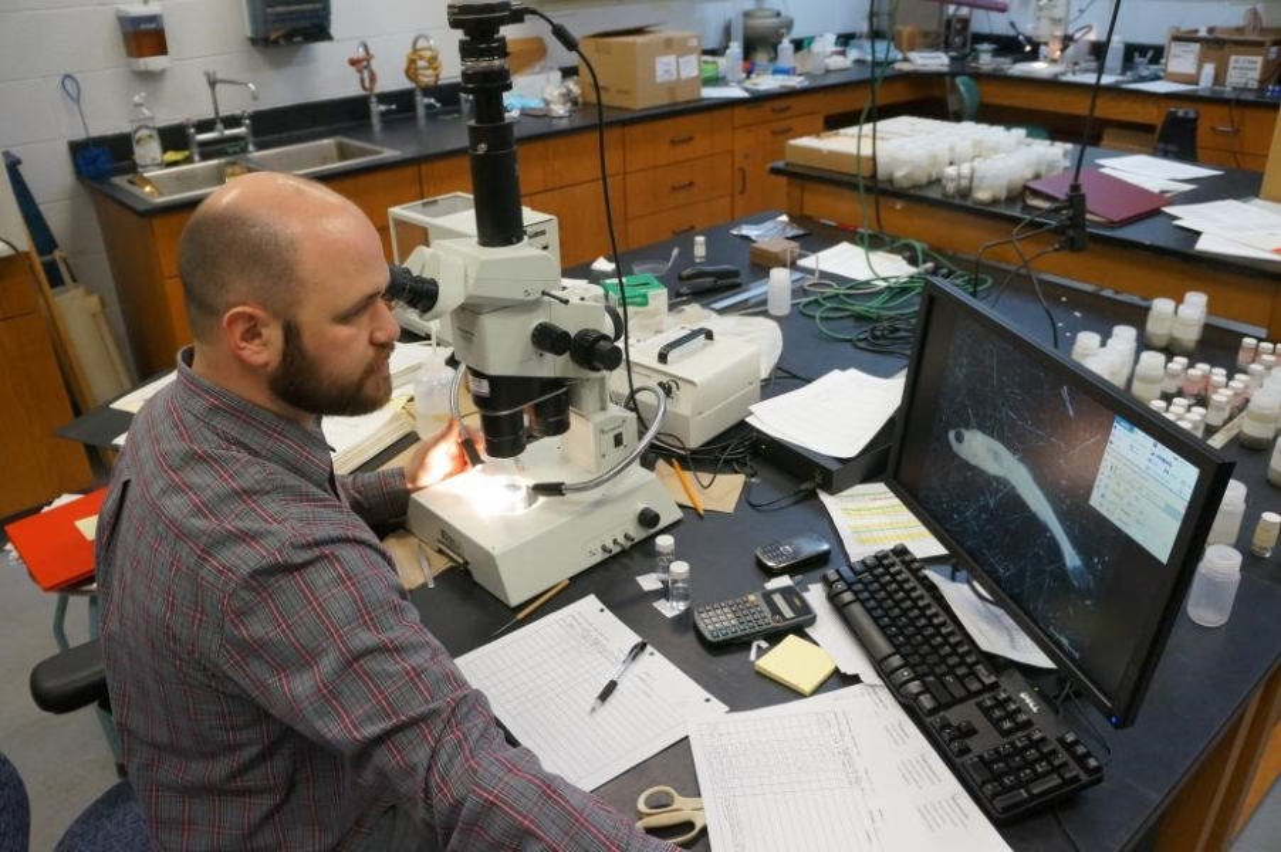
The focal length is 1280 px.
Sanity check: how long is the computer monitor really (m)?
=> 0.47 m
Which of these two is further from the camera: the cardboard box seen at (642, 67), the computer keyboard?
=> The cardboard box
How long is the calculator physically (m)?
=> 0.14 m
